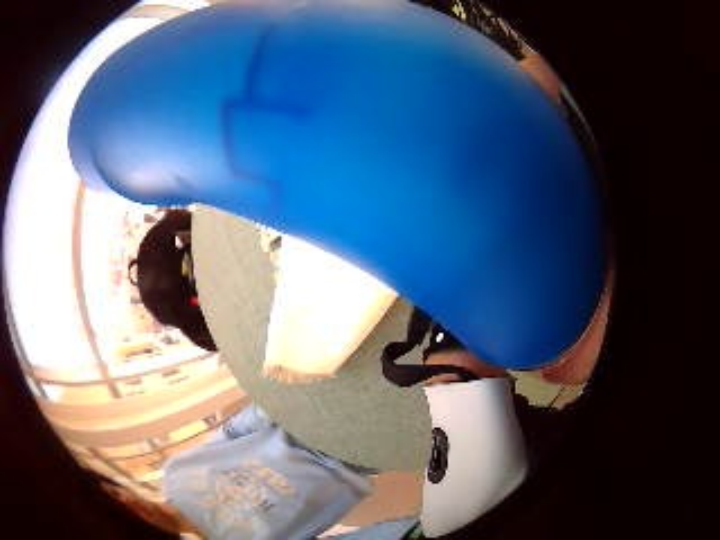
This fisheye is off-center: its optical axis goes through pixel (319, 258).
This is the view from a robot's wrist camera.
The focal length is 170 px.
Operator: Can you see whether pixel (388,334) or pixel (266,388) is farther from the camera? Tell me briefly.
Robot: Pixel (266,388), by depth.
Operator: Can you tell me which is farther away, pixel (293,379) or pixel (259,383)? Tell me briefly.
Robot: Farther: pixel (259,383)
Operator: Is pixel (194,257) in front of pixel (313,343), as seen from the camera? (Y/N)
Robot: N
